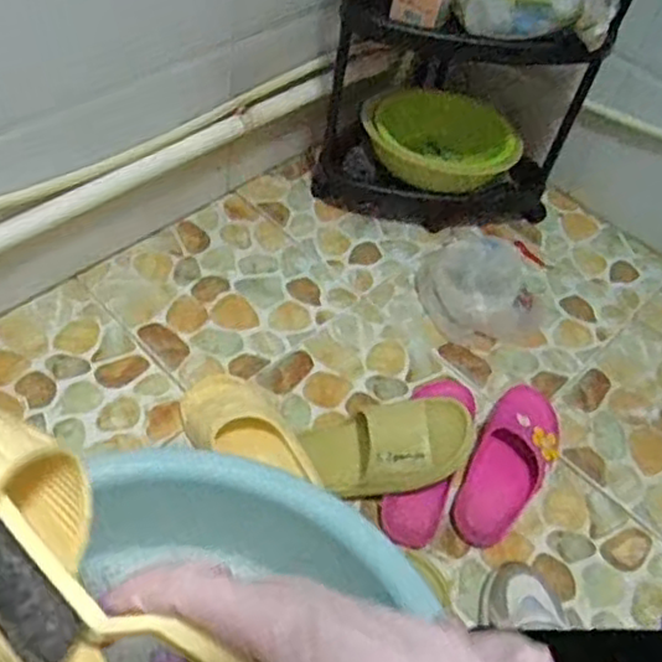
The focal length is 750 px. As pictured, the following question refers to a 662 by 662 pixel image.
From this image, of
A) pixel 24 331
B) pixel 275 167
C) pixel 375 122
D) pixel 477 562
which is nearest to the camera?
pixel 477 562

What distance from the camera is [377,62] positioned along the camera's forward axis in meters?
1.014

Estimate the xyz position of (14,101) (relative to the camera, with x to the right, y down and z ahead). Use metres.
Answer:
(-0.403, -0.293, 0.933)

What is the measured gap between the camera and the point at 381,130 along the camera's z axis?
1.125 meters

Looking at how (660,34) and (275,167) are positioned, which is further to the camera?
(275,167)

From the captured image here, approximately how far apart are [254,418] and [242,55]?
509 millimetres

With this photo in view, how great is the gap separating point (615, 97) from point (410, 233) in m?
0.386

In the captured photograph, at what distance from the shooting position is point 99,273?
109.4 centimetres

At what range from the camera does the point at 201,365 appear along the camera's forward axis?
101.9cm

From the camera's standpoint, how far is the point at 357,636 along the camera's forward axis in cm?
30.6

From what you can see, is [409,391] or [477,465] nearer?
[477,465]

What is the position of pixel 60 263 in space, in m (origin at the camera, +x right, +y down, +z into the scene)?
(-0.408, -0.102, 1.121)

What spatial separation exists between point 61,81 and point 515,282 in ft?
2.209

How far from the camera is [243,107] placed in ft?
3.515

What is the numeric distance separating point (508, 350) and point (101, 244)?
63.1cm

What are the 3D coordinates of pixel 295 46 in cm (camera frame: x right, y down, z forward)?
(-5.1, -41.4, 106.2)

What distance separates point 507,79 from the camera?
3.680 feet

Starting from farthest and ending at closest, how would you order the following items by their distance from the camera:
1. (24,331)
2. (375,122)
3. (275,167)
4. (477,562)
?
1. (275,167)
2. (375,122)
3. (24,331)
4. (477,562)

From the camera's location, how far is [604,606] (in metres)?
0.869

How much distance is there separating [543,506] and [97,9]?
2.724 feet

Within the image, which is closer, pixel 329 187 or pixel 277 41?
pixel 277 41

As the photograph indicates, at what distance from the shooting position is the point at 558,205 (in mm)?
1243

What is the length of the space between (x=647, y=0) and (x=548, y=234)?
1.228ft
